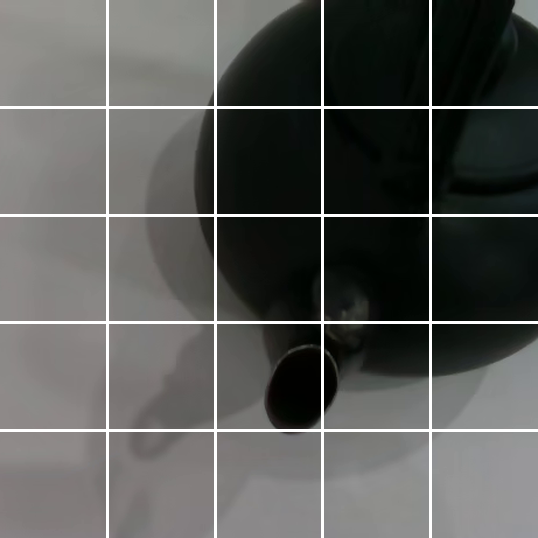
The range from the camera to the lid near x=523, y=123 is 7.7 inches.
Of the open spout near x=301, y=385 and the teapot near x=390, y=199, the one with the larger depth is the teapot.
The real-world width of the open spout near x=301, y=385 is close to 1.0 inches.
